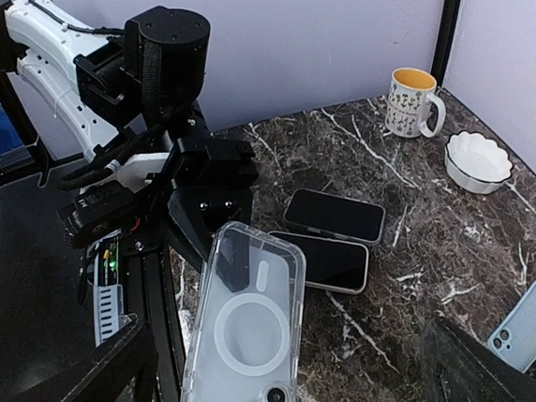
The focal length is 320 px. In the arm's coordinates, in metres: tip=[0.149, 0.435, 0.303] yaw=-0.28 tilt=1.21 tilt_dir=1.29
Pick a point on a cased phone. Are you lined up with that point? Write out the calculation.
Cased phone: pixel (518, 340)
Where the gripper would land if lowered vertically: (293, 385)
Offset right in the image ≈ 0.307 m
Offset up in the image ≈ 0.033 m
Image right, in the arm's axes = (cos(yaw), sin(yaw)) = (cos(-0.28), sin(-0.28)) = (0.961, -0.276)
Image up, in the arm's axes = (-sin(yaw), cos(yaw)) = (0.276, 0.961)
Move = offset right × image right + offset up × image up = 0.307 × (0.961, -0.276) + 0.033 × (0.276, 0.961) = (0.304, -0.053) m
Goal = tip + move = (0.149, 0.435) + (0.304, -0.053) = (0.453, 0.382) m
Distance to move = √(0.304² + (-0.053)²) = 0.309 m
Lined up (within 0.02 m)? 0.309 ≥ 0.02, so no
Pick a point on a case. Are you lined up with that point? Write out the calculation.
Case: pixel (244, 352)
Where the gripper would land if lowered vertically: (293, 385)
Offset right in the image ≈ -0.030 m
Offset up in the image ≈ 0.018 m
Image right, in the arm's axes = (cos(yaw), sin(yaw)) = (cos(-0.28), sin(-0.28)) = (0.961, -0.276)
Image up, in the arm's axes = (-sin(yaw), cos(yaw)) = (0.276, 0.961)
Move = offset right × image right + offset up × image up = -0.030 × (0.961, -0.276) + 0.018 × (0.276, 0.961) = (-0.024, 0.026) m
Goal = tip + move = (0.149, 0.435) + (-0.024, 0.026) = (0.125, 0.461) m
Distance to move = √((-0.024)² + 0.026²) = 0.035 m
Lined up (within 0.02 m)? 0.035 ≥ 0.02, so no
